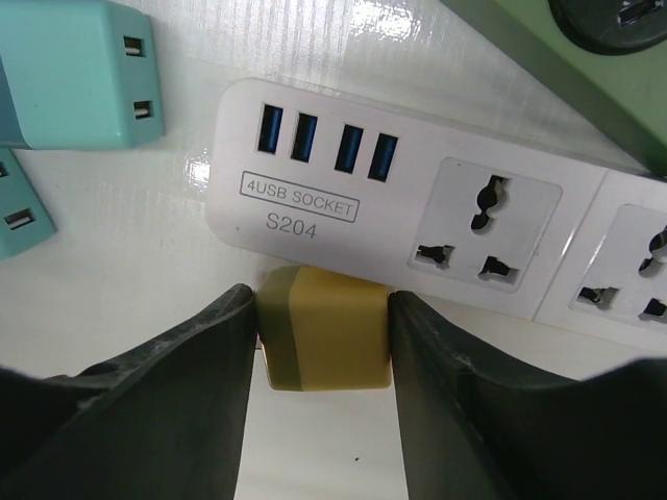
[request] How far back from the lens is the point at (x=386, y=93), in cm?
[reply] Its depth is about 13.1 centimetres.
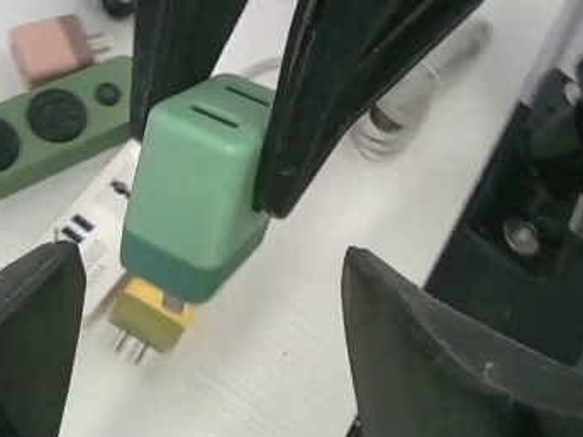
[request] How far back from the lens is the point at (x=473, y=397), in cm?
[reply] Its depth is about 7.1 centimetres.
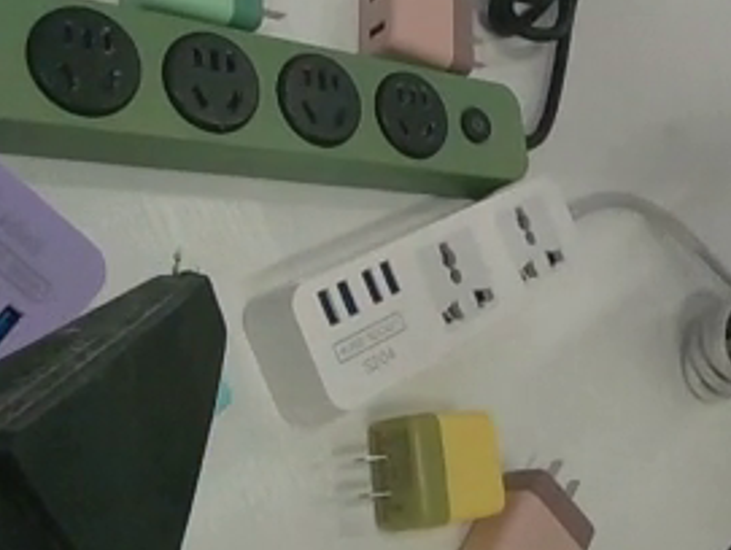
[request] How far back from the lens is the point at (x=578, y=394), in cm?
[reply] Its depth is about 49.0 centimetres.
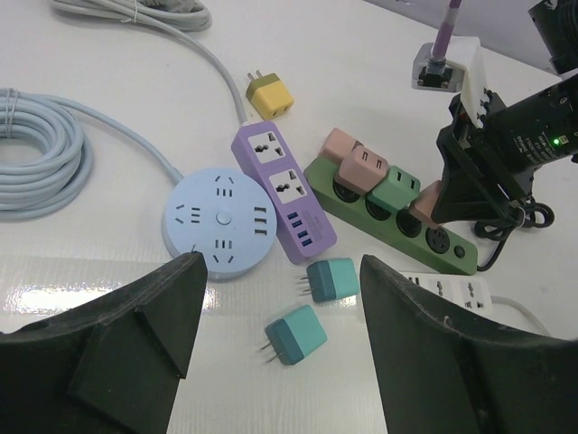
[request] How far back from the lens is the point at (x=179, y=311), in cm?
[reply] Its depth is about 11.6 centimetres.
